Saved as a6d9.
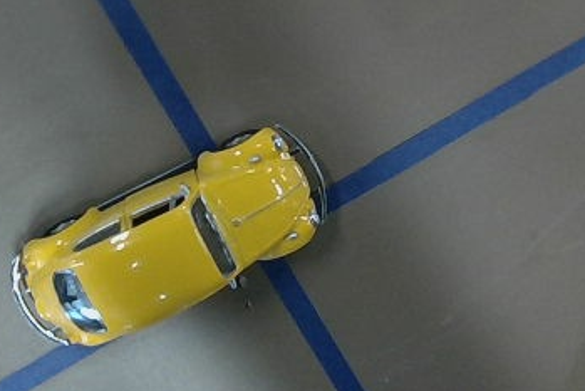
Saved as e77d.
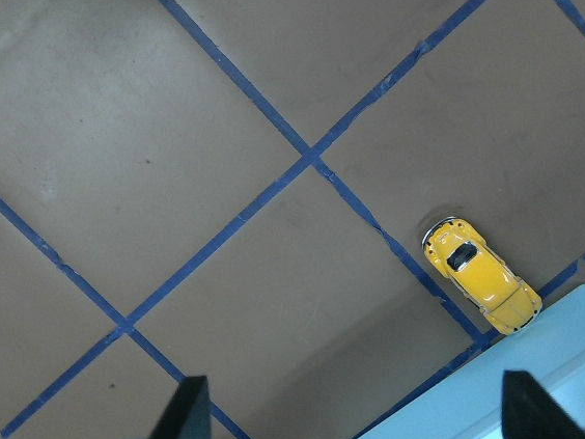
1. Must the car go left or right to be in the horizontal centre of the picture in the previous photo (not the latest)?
Right
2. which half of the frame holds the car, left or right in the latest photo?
Right
